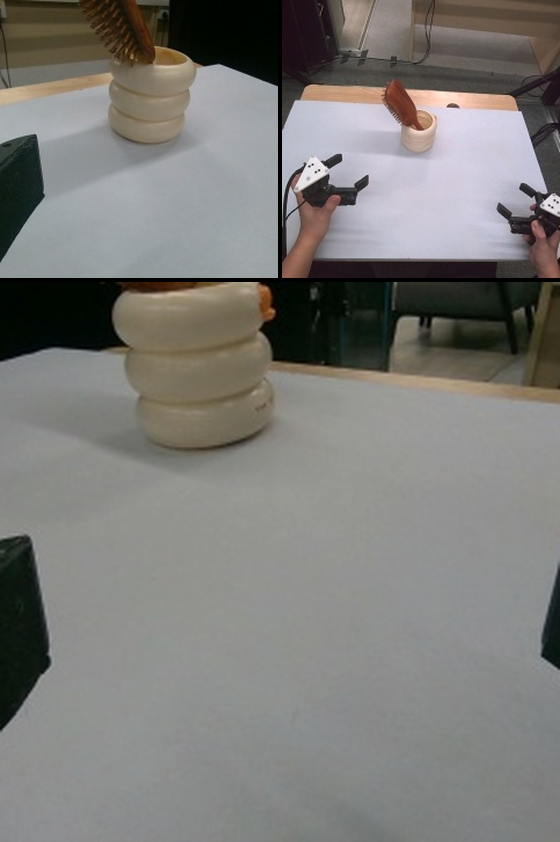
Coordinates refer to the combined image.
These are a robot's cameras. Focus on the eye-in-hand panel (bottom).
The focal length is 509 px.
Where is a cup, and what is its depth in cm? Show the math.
Position in the image: (197, 365)
Edges: (125, 366), (269, 366)
Size in the image = 269 - 125 = 144 px
Physical size ~ 9.7 cm
Distance = focal length * physical size / size in the image = 509 * 9.7 / 144 = 34.3 cm
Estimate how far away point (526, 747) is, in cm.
14.8
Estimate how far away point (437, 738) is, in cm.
15.3
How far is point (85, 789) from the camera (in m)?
0.150
